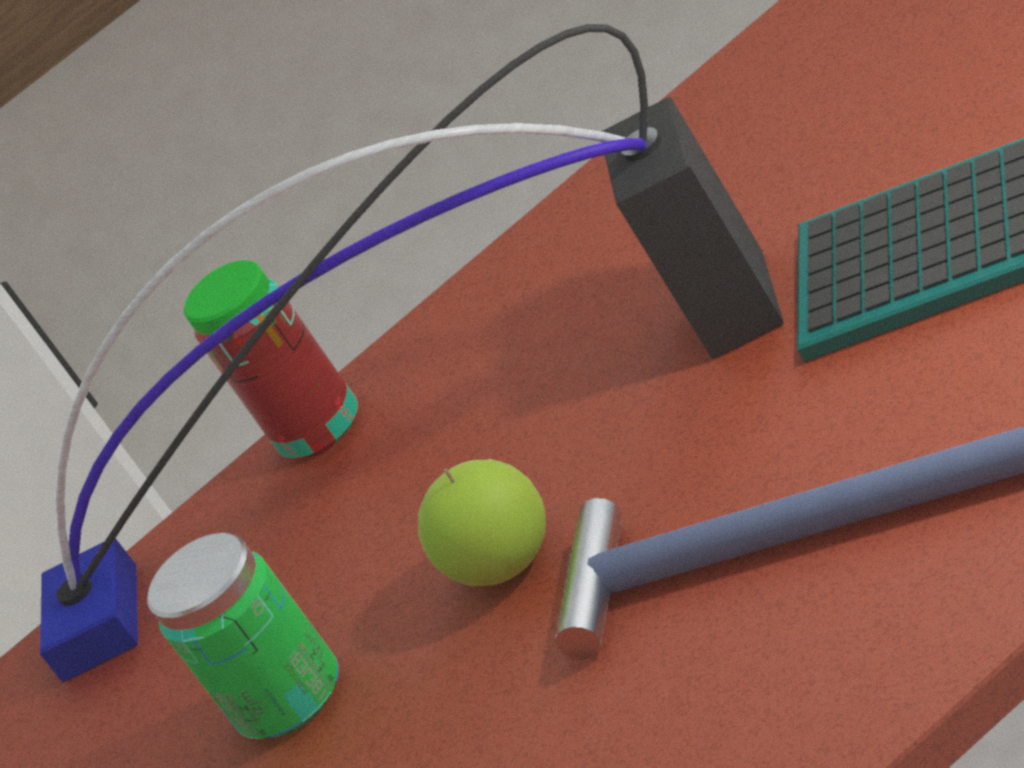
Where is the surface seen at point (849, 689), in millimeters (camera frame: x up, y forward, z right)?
(-166, 1969, 183)

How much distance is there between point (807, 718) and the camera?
196.9 centimetres

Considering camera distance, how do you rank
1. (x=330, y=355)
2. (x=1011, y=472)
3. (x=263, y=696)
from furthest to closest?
(x=330, y=355) → (x=263, y=696) → (x=1011, y=472)

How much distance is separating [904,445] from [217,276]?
20.13 inches

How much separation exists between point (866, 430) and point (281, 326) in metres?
0.428

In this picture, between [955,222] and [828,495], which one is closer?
[828,495]

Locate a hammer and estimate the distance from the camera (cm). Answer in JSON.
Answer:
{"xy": [757, 528], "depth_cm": 208.0}

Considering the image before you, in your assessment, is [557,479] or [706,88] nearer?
[557,479]

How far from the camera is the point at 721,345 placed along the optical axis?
225.8 cm

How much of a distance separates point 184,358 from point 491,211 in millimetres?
2159

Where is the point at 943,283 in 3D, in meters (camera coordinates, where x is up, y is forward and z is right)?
(0.060, 2.180, 0.260)

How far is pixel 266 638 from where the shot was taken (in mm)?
2152

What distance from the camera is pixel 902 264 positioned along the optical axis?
7.252 feet

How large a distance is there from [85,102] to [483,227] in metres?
1.011

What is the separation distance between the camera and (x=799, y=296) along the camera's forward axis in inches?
88.36

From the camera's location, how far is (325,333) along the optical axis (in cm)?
438.5

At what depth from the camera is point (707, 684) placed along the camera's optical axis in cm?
203.2

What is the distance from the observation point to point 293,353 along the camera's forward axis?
2366 mm
